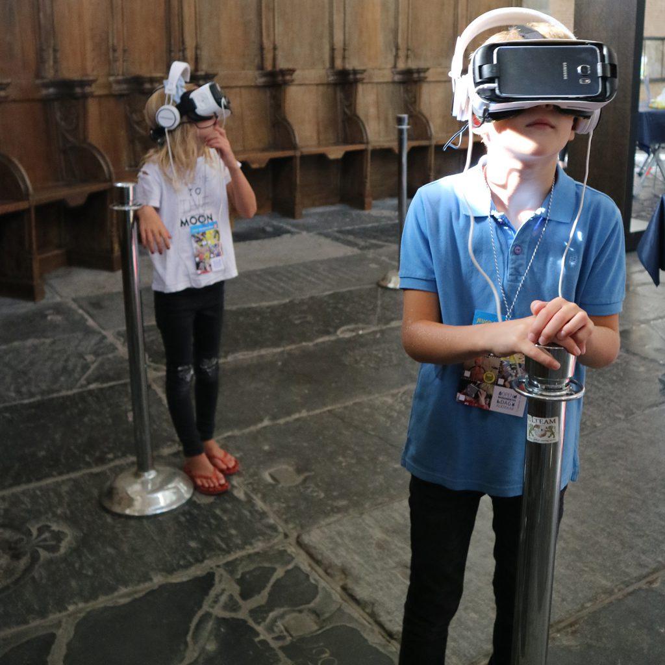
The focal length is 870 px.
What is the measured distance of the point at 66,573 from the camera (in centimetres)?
268

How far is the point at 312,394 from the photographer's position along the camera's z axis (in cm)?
408

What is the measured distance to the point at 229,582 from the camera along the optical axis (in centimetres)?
263

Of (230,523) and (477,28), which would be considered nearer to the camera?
(477,28)

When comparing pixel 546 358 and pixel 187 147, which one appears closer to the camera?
pixel 546 358

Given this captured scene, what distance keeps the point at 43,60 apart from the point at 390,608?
5264mm

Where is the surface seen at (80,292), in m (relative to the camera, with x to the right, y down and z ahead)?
(-1.66, -0.26, 5.77)

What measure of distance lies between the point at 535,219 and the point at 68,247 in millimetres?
5544

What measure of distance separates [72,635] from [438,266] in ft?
5.07

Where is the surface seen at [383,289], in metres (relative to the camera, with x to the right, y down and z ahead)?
(0.34, -0.28, 5.83)

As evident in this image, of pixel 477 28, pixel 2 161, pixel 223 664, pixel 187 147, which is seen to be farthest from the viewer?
pixel 2 161

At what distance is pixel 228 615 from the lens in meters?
2.46

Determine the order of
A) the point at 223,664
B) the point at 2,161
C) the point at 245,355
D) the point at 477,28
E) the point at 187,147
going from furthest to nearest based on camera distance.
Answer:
the point at 2,161 > the point at 245,355 > the point at 187,147 > the point at 223,664 > the point at 477,28

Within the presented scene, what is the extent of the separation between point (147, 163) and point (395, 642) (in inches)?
68.1

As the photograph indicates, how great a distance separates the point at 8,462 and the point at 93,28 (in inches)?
176

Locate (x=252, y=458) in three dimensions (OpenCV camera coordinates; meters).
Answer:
(-0.31, 0.49, 3.44)

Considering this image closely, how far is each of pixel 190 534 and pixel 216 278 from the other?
86 centimetres

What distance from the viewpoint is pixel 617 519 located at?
9.73 feet

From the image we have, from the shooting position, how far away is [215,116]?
2885 mm

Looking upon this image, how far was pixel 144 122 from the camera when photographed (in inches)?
276

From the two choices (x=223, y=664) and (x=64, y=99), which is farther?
(x=64, y=99)

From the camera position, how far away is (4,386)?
164 inches

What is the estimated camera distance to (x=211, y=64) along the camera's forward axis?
7734 mm
